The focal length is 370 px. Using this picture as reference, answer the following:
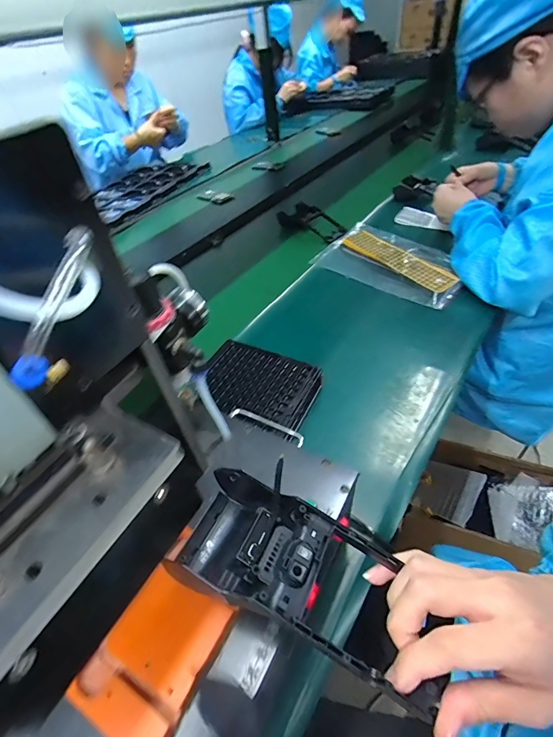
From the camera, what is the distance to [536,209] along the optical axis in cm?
61.2

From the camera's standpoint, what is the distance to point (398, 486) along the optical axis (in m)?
0.44

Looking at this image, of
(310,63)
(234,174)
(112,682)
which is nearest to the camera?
(112,682)

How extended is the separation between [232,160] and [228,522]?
1842mm

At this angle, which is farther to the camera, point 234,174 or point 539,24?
point 234,174

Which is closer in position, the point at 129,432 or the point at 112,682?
the point at 129,432

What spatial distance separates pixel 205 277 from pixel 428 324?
58.6 centimetres

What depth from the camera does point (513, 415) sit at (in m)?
0.94

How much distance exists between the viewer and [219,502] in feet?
0.95

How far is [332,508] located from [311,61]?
257.0 cm

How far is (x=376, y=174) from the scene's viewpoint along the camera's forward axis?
4.261ft

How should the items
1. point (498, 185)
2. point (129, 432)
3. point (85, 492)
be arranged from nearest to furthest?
point (85, 492) < point (129, 432) < point (498, 185)

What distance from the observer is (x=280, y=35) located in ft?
5.29

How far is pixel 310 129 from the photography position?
5.121ft

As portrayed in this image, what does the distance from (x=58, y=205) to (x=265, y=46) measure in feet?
4.96

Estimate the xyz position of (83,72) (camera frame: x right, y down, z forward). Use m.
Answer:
(-0.717, -1.098, 1.395)

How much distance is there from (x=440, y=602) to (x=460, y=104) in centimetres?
116.4

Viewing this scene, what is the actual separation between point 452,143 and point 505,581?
1306mm

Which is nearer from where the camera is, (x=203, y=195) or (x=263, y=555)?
(x=263, y=555)

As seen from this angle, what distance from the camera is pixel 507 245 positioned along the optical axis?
2.024 ft

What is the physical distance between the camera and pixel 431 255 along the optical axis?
779 millimetres

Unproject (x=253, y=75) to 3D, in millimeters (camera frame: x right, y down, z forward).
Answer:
(-106, -1339, 1727)

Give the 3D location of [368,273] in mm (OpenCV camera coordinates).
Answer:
(189, -195, 771)
